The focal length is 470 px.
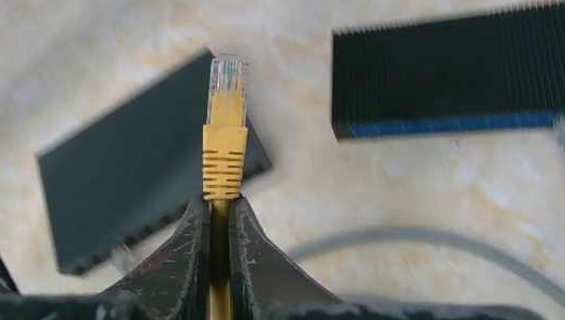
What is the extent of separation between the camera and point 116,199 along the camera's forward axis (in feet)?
0.997

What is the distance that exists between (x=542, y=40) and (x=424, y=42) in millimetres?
59

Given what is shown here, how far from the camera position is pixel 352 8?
1.090ft

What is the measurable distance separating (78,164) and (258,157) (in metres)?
0.137

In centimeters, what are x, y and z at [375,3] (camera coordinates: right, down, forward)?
(6.4, -10.9, 32.8)

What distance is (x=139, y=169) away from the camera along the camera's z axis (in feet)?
1.008

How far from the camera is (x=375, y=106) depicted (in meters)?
0.273

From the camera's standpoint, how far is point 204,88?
0.314 meters

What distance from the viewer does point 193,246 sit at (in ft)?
0.326

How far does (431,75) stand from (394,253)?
102mm

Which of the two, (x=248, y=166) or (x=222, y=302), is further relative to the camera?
(x=248, y=166)

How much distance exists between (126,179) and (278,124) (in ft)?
0.362

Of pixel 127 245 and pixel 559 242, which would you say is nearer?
pixel 559 242

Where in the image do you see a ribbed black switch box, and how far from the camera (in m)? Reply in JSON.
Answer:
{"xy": [473, 60], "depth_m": 0.265}

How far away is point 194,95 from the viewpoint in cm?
31.5

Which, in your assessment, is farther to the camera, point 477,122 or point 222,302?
point 477,122

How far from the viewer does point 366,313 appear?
1.36 inches

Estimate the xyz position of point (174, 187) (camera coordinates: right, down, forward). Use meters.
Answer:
(-0.070, 0.018, 0.294)
